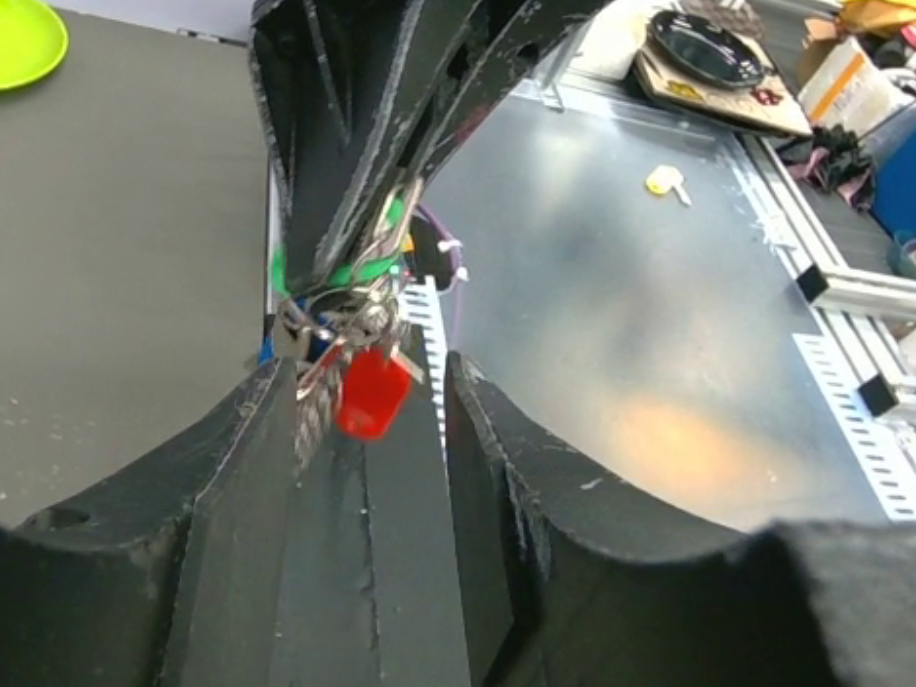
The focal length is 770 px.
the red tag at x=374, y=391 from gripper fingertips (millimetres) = 46
